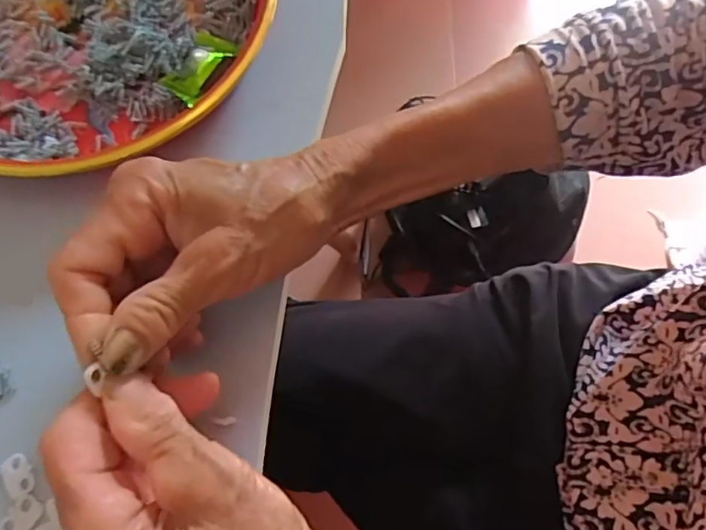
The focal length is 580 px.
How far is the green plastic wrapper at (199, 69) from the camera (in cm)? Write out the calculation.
Endpoints: (221, 38), (174, 95)
True span ≈ 4.0 cm
Span in pixels = √((221 − 174)² + (95 − 38)²) = 74 px
Depth = focal length × true span / span in pixels = 580 × 4.0 / 74 = 31.4 cm
